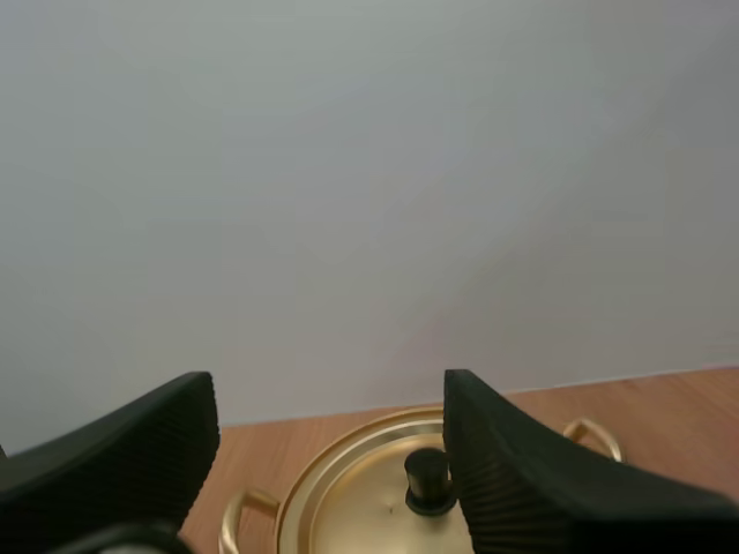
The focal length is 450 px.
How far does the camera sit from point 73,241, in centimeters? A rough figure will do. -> Roughly 40 cm.
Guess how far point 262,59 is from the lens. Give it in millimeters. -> The camera is 349 mm from point 262,59.
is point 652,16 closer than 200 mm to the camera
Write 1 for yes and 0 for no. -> 0
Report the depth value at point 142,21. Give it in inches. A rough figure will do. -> It's roughly 14 in from the lens.
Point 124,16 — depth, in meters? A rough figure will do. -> 0.34 m, roughly.
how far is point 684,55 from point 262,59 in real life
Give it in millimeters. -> The distance is about 326 mm.
